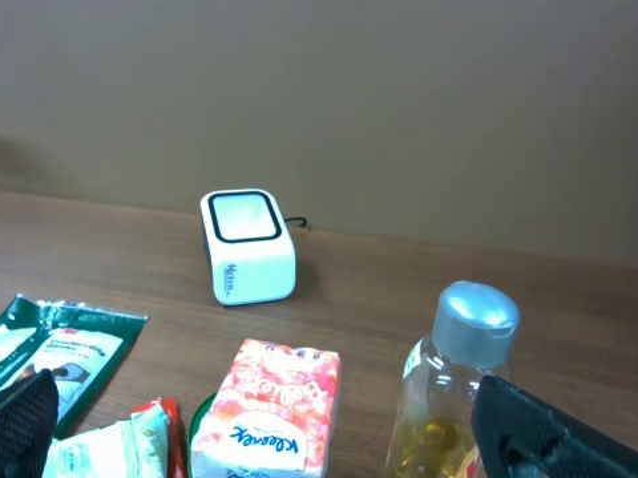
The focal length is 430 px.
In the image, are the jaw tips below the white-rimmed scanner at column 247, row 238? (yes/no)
yes

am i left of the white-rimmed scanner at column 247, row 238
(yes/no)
no

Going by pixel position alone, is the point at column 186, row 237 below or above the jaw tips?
above

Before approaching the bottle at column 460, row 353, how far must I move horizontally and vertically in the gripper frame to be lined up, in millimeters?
80 millimeters to the right / 46 millimeters down

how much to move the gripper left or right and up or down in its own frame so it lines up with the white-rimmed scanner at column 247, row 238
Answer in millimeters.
21 millimeters to the left / 118 millimeters down

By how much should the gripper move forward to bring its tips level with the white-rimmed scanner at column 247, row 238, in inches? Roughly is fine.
approx. 13 inches

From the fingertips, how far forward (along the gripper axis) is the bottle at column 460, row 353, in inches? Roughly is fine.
approx. 3 inches

